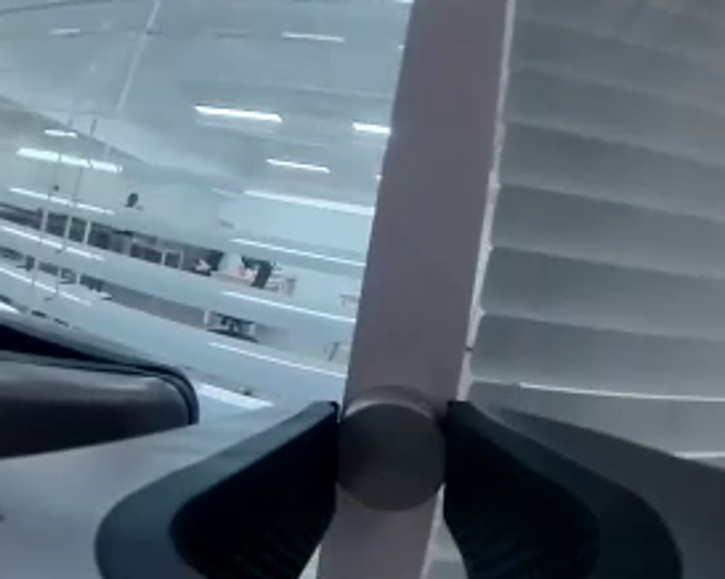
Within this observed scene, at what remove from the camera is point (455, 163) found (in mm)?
102

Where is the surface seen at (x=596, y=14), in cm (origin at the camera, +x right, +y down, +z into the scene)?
(9.8, -11.1, 12.5)

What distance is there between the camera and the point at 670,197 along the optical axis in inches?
4.97

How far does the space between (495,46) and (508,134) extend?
4.1 centimetres

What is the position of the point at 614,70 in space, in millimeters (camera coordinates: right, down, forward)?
(102, -85, 127)

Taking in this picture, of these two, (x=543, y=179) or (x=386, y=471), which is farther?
(x=543, y=179)

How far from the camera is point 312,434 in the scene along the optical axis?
91mm

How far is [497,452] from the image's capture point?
0.268 feet

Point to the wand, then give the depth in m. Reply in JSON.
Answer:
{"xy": [391, 450], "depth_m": 0.101}

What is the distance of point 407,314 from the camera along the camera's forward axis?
0.11 meters

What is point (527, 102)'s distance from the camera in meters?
0.13

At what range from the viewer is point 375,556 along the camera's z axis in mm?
113

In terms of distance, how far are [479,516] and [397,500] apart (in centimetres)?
2.2

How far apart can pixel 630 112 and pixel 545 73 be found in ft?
0.13

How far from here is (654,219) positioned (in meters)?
0.13

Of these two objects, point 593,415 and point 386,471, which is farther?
point 593,415

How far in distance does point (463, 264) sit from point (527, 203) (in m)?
0.05
